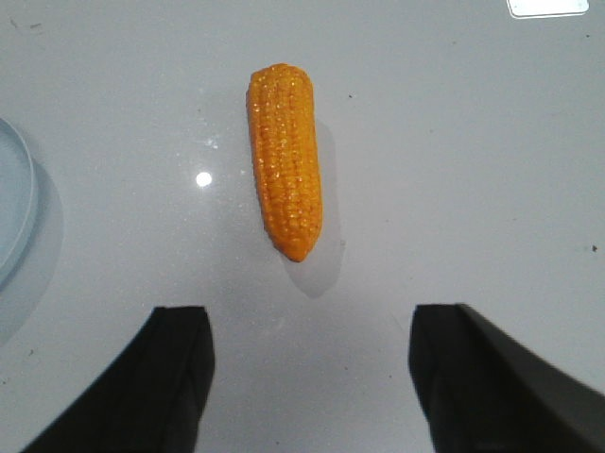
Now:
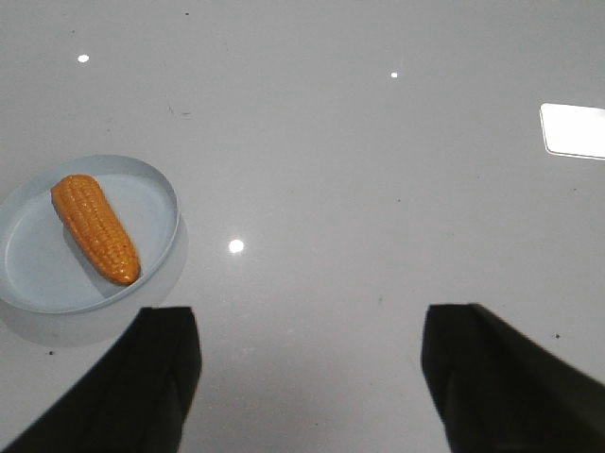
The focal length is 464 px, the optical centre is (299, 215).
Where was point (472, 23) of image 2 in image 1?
out of view
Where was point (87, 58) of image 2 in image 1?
out of view
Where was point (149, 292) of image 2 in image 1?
[15, 291]
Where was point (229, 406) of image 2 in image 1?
hidden
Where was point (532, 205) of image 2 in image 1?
[530, 65]
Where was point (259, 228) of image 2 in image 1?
[159, 170]
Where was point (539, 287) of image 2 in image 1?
[555, 178]
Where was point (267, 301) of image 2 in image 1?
[185, 272]
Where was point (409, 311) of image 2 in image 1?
[384, 248]
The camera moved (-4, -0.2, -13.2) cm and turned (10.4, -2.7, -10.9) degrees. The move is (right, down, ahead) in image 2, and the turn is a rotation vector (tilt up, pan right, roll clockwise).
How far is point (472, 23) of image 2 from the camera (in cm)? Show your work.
In image 1: out of view, so can't triangulate
Estimated depth ≈ 66.6 cm
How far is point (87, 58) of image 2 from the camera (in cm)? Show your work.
In image 1: out of view, so can't triangulate
Estimated depth ≈ 63.4 cm
